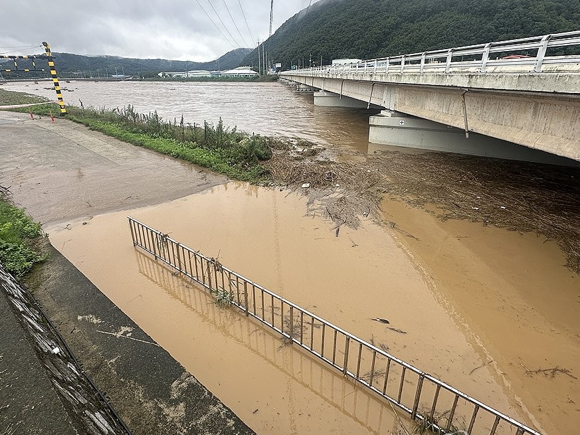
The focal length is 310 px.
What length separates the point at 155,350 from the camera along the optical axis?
13.6 ft

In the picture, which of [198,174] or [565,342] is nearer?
[565,342]

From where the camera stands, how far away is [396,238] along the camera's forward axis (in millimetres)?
7858

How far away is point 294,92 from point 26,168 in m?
54.2

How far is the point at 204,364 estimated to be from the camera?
14.6 feet

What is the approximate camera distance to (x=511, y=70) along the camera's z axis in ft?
30.0

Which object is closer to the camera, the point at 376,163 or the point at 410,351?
the point at 410,351

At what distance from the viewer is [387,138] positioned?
56.0ft

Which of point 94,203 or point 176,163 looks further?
point 176,163

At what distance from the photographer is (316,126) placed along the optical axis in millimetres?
23540

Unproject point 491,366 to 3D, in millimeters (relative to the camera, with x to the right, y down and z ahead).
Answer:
(2853, 2095, 4659)

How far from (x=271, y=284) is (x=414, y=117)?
46.9 feet

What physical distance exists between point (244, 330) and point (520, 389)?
383 centimetres

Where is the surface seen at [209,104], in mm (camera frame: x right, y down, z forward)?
(-10078, -14137, 36916)

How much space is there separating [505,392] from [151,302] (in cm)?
544

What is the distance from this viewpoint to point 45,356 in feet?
10.3

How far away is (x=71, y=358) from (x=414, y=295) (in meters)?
5.44

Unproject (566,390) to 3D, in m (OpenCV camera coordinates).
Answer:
(3.60, 2.23, 4.35)

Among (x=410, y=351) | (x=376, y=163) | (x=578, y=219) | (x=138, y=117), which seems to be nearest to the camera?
(x=410, y=351)

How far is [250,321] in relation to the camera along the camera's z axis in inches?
201

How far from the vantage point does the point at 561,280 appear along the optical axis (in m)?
6.42

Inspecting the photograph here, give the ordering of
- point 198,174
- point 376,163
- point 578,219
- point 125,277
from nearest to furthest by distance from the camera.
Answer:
point 125,277, point 578,219, point 198,174, point 376,163

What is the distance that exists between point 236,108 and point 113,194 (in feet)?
84.1
